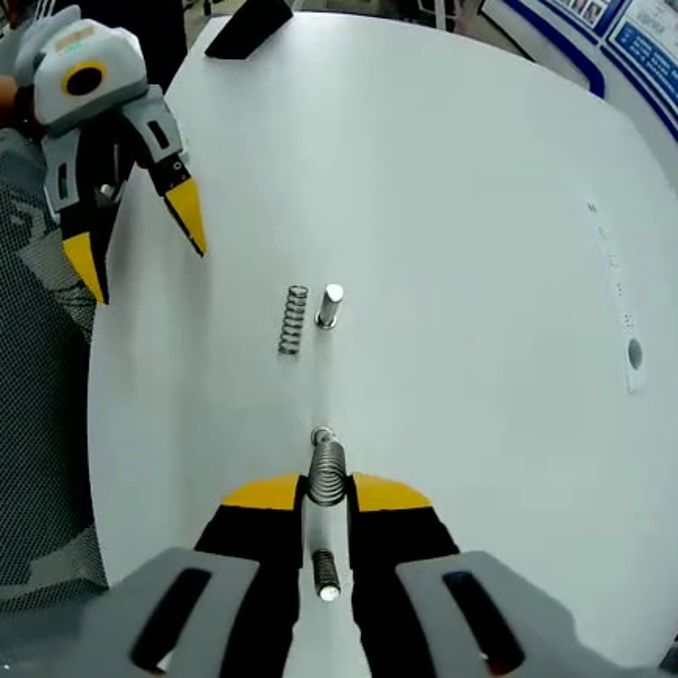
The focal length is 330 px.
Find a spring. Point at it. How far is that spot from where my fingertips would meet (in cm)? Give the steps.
Where the fingertips would meet: pixel (337, 470), depth ≈ 12.5 cm
Spring: pixel (292, 324), depth ≈ 25.2 cm
Ahead = object depth − fingertip depth = 25.2 − 12.5 = 12.7 cm
Right of the fingertips ≈ -3.1 cm
Down from the fingertips ≈ -5.9 cm
Distance = √(ahead² + right² + down²) = √(12.7² + (-3.1)² + (-5.9)²) = 14.3 cm
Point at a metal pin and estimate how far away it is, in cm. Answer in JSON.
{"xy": [327, 317], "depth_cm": 23.4}
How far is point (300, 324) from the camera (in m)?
0.253
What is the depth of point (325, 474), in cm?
11.6
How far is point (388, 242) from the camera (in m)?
0.284
